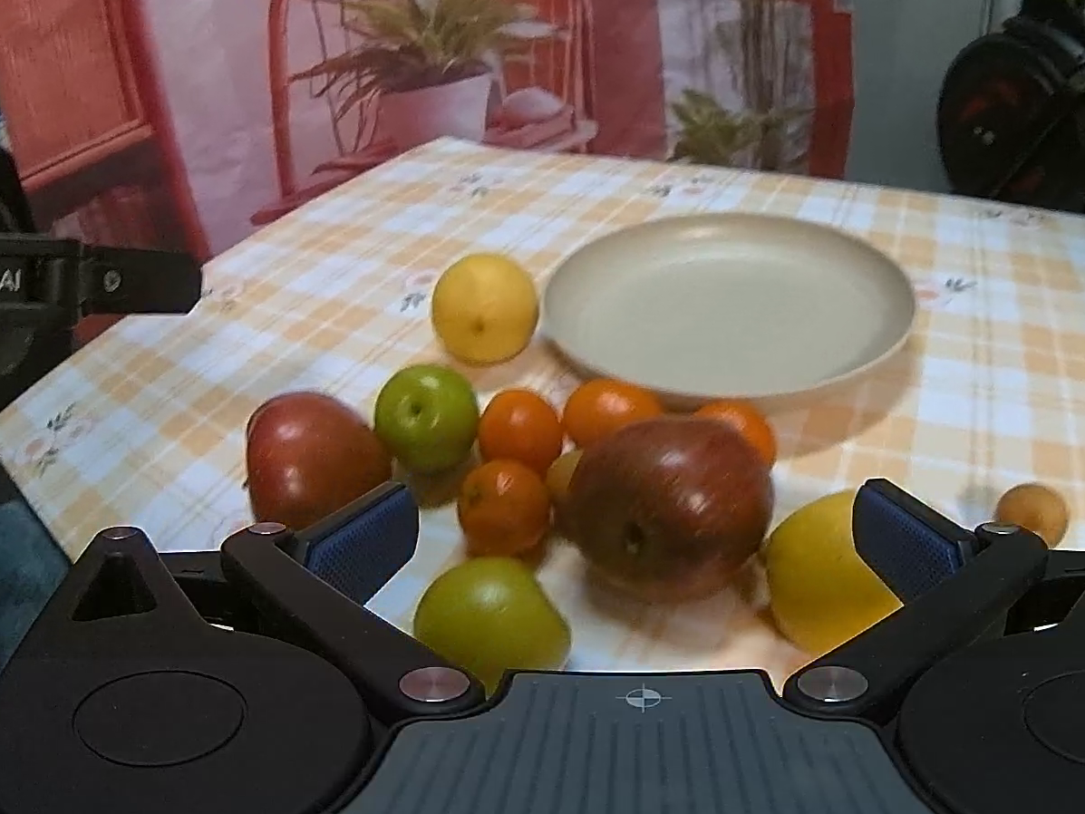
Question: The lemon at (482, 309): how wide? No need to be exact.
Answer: Looks like 54 mm.

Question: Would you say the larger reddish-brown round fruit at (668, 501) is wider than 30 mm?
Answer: yes

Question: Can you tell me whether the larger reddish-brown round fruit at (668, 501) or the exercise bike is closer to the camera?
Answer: The larger reddish-brown round fruit.

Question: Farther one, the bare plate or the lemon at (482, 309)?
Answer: Farther: the bare plate

